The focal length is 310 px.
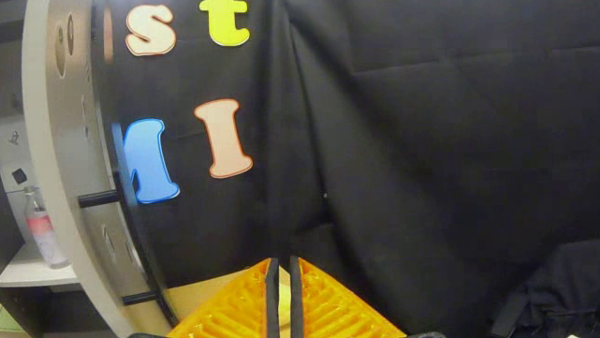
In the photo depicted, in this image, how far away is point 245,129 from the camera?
0.993 metres

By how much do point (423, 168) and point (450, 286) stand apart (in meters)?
0.469

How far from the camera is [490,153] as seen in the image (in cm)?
70.2

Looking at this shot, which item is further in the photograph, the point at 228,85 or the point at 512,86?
the point at 228,85

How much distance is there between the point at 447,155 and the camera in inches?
30.93

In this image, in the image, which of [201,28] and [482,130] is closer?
[482,130]

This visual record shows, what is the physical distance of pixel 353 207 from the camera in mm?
977

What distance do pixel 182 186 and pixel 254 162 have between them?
0.887 ft

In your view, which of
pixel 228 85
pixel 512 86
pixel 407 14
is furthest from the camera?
pixel 228 85

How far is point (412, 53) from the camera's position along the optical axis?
0.781m

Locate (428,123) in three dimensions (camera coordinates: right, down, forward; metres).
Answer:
(0.374, -0.142, 0.800)

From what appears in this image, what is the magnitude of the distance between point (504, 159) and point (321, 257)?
749mm

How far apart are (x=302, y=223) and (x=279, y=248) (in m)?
0.150

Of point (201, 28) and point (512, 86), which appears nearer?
point (512, 86)

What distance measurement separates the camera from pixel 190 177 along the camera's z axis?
2.905 ft

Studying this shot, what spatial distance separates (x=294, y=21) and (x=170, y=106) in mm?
614

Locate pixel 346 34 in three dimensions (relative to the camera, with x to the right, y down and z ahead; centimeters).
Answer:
(16.5, -51.1, 90.4)

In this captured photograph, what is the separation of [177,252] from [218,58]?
74.4cm

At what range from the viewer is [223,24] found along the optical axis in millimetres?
925

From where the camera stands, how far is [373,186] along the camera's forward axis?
3.076 feet

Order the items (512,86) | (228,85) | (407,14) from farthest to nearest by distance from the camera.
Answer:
(228,85), (407,14), (512,86)

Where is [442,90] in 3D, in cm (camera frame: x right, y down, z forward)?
(40.7, -24.1, 75.0)

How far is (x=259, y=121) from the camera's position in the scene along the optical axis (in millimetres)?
1024
